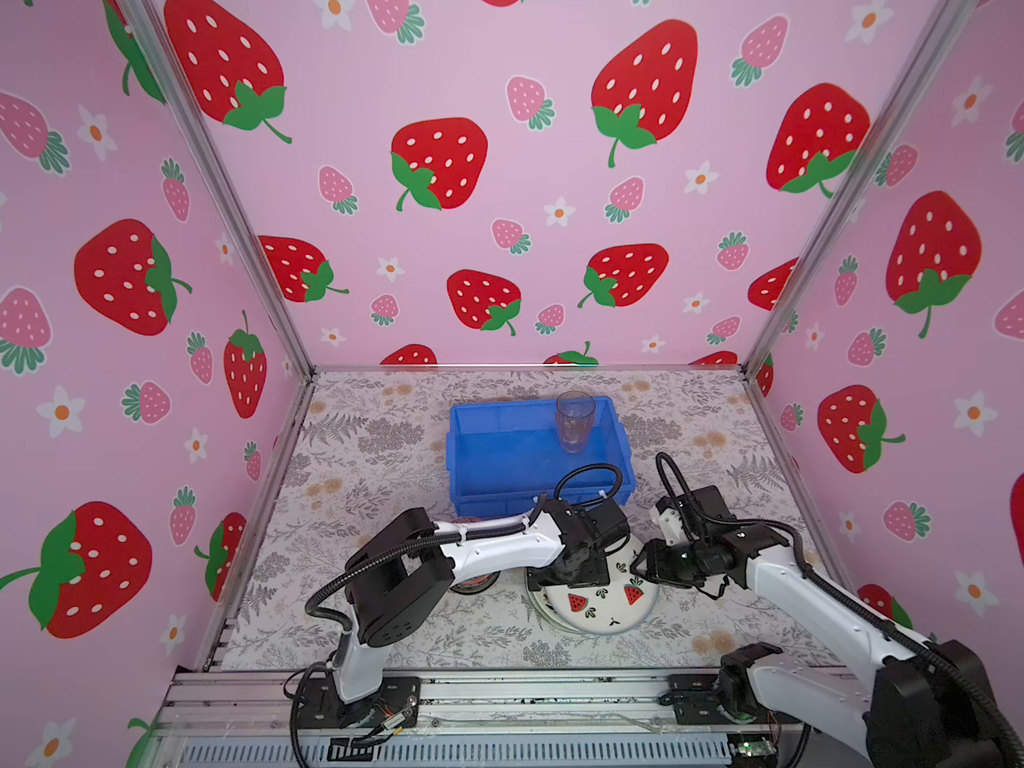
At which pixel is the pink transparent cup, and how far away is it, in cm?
(575, 409), 104.8 cm
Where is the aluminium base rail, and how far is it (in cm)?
(205, 718), 74.3 cm
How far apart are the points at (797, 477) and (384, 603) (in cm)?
100.9
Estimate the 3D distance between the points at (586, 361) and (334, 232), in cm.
68.5
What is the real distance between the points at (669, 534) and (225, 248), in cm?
100.3
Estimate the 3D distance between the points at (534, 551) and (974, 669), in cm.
42.0
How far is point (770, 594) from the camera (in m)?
0.57
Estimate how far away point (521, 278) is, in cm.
107.2
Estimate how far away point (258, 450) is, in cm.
105.2
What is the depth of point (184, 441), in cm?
81.2
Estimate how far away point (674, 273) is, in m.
1.07
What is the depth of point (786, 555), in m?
0.58
